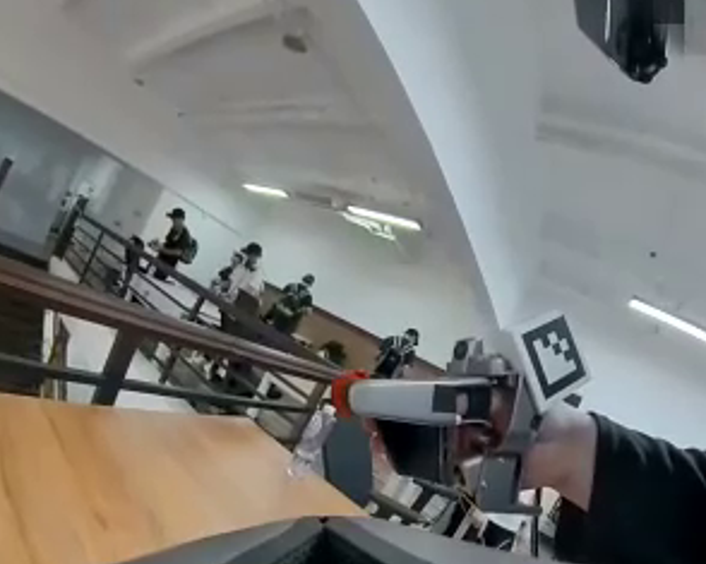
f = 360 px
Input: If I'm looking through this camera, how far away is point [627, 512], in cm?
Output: 23 cm
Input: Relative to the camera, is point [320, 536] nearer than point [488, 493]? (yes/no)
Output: yes
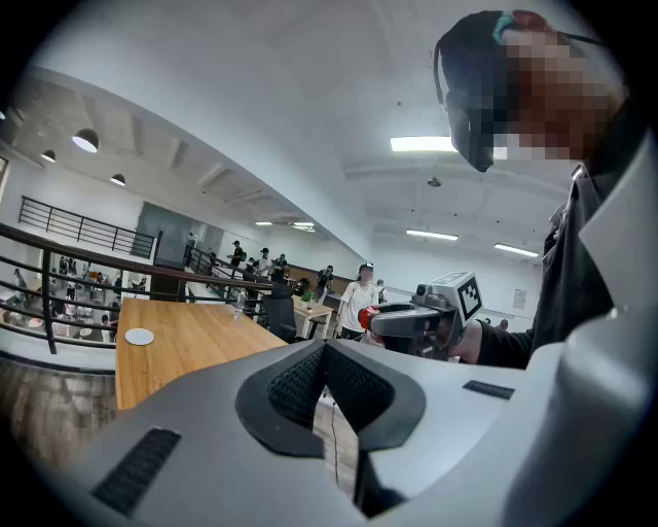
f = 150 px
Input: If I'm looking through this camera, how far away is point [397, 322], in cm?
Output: 19 cm
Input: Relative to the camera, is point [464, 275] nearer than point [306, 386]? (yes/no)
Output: no
